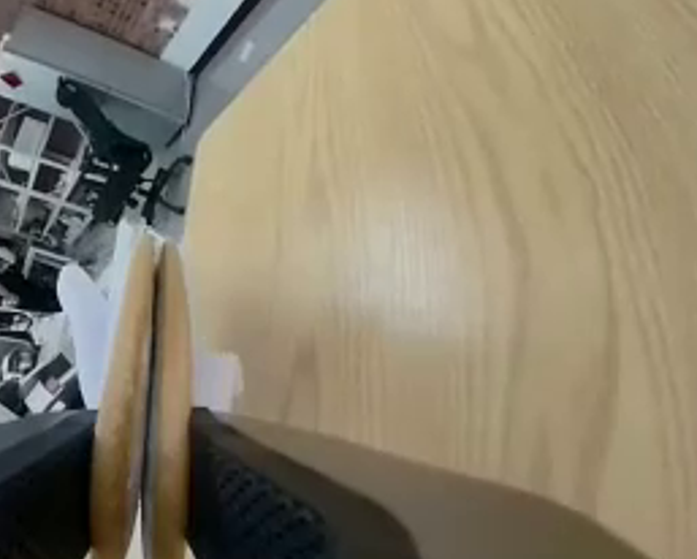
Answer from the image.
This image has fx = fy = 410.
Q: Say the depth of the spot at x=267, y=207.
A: 387 mm.
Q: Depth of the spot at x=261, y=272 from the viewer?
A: 366 mm.
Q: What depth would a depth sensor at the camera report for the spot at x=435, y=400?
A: 226 mm.
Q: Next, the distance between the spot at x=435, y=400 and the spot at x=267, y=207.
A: 238 mm.
